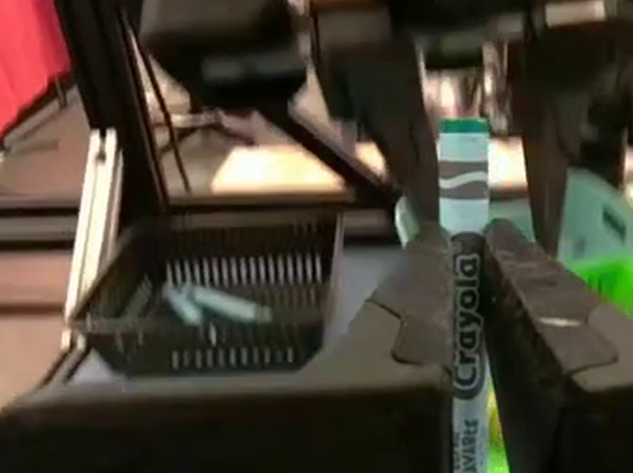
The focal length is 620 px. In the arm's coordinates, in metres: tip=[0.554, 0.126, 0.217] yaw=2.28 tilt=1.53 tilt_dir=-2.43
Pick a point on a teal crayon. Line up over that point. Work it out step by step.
Teal crayon: pixel (464, 143)
Going straight down, the gripper lands at: (465, 260)
Error right in the picture ≈ 0.001 m
Error up in the picture ≈ 0.006 m
Picture right, in the arm's axes = (cos(yaw), sin(yaw)) = (cos(2.28), sin(2.28)) = (-0.651, 0.759)
Picture up, in the arm's axes = (-sin(yaw), cos(yaw)) = (-0.759, -0.651)
Move = error right × picture right + error up × picture up = 0.001 × (-0.651, 0.759) + 0.006 × (-0.759, -0.651) = (-0.005, -0.003) m
New position = tip + move = (0.554, 0.126) + (-0.005, -0.003) = (0.549, 0.123) m
Distance to move = √((-0.005)² + (-0.003)²) = 0.006 m
Lined up before the move (within 0.02 m)? 0.006 < 0.02, so yes
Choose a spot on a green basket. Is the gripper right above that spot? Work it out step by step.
Green basket: pixel (622, 280)
Going straight down, the gripper lands at: (465, 260)
Error right in the picture ≈ 0.109 m
Error up in the picture ≈ 0.216 m (as if seen from straight overhead; perspective puts the point's pixel below the landing spot)
Picture right, in the arm's axes = (cos(yaw), sin(yaw)) = (cos(2.28), sin(2.28)) = (-0.651, 0.759)
Picture up, in the arm's axes = (-sin(yaw), cos(yaw)) = (-0.759, -0.651)
Move = error right × picture right + error up × picture up = 0.109 × (-0.651, 0.759) + 0.216 × (-0.759, -0.651) = (-0.235, -0.058) m
New position = tip + move = (0.554, 0.126) + (-0.235, -0.058) = (0.319, 0.068) m
Distance to move = √((-0.235)² + (-0.058)²) = 0.242 m
Lined up (within 0.02 m)? 0.242 ≥ 0.02, so no
